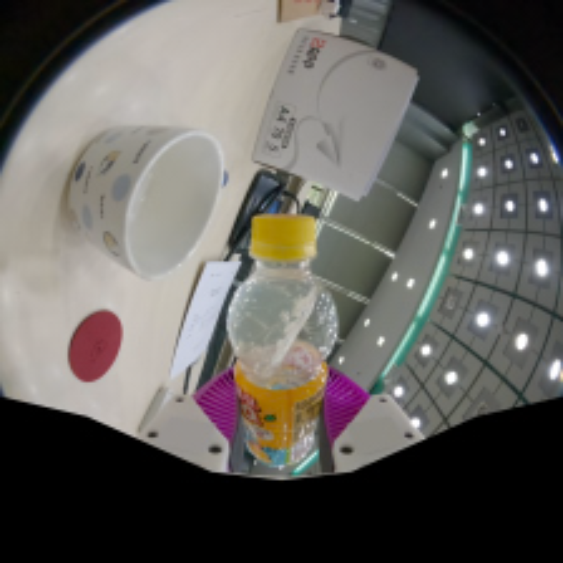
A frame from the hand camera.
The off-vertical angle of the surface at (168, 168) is 2 degrees.
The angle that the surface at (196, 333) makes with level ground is 3 degrees.
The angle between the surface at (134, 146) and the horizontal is 90 degrees.
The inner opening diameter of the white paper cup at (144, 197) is 9 cm.
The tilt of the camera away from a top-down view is 89 degrees.
